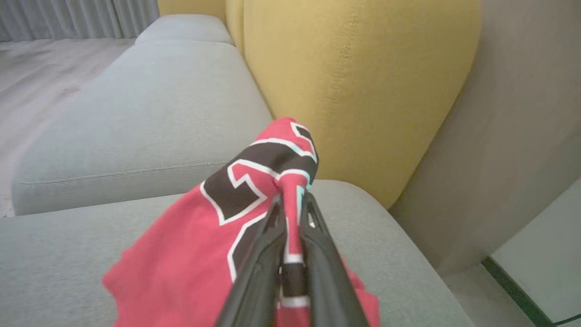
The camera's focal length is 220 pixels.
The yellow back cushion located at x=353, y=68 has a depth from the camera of 13.9 in.
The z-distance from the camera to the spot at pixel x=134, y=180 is 16.3 in.
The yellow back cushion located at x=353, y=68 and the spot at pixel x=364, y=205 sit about 8.7 in from each other.
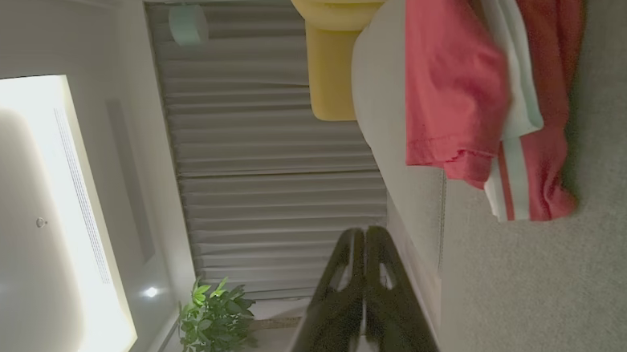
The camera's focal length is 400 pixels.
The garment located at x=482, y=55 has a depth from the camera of 6.8 in.
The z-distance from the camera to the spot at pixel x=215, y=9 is 145.2 in.
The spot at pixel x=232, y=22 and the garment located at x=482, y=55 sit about 151.2 in from each other.
